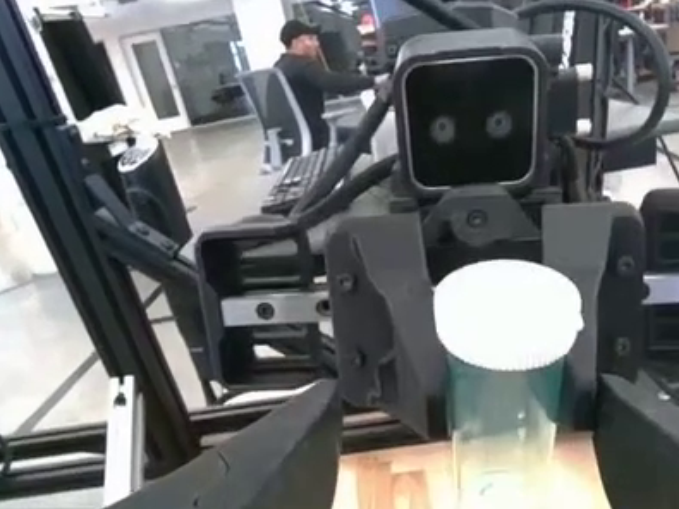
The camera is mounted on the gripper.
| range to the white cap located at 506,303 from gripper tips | 0.023 metres. |
